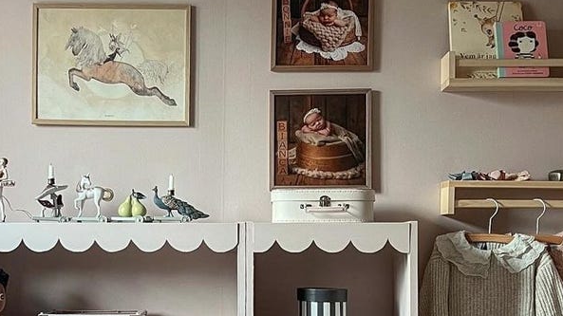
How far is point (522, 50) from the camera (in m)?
2.504
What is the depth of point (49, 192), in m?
2.436
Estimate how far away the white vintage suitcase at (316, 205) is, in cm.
236.5
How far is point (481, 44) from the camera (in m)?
2.527
